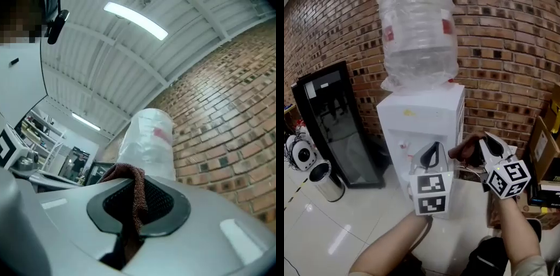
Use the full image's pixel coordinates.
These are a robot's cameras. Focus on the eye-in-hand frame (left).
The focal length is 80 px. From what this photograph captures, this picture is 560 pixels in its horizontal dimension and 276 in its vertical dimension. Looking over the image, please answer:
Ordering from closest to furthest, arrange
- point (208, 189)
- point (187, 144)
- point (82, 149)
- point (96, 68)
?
point (208, 189)
point (187, 144)
point (96, 68)
point (82, 149)

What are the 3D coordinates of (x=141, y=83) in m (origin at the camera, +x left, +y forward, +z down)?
(-0.079, 1.747, -1.310)

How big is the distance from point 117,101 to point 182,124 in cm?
217.1

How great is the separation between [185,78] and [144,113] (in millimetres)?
1107

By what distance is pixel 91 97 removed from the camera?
2107 millimetres

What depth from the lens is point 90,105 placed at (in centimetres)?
254.3

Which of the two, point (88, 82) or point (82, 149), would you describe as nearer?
point (88, 82)

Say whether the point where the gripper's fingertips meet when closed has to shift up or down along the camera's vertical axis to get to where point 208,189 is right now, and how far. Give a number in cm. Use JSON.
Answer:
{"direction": "down", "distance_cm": 20.7}

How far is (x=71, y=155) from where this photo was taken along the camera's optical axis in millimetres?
3298

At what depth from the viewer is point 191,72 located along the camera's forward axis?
84.5 centimetres

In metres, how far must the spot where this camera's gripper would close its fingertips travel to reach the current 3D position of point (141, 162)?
0.175

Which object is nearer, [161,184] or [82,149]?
[161,184]

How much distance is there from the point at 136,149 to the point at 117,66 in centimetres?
210.4

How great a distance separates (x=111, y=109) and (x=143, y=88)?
1.136m

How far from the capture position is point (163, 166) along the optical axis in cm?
28.3

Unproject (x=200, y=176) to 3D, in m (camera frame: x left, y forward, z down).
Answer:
(-0.336, 0.353, 0.212)

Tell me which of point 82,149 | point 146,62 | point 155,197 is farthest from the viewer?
point 82,149

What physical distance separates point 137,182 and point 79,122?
14.117 feet

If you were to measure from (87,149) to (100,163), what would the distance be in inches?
136.41

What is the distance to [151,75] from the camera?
1546 millimetres

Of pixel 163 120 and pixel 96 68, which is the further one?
pixel 96 68

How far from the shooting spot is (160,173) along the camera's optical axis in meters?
0.268

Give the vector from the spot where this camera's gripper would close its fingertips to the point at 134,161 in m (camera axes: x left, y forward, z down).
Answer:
(0.009, 0.177, 0.036)

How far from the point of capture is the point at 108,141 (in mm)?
4001

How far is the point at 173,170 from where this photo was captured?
0.998 ft

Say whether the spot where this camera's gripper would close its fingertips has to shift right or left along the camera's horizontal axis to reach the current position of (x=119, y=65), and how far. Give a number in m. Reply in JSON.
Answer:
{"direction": "left", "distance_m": 0.431}

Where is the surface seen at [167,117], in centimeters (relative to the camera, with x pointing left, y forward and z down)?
(-17.3, 45.4, -11.9)
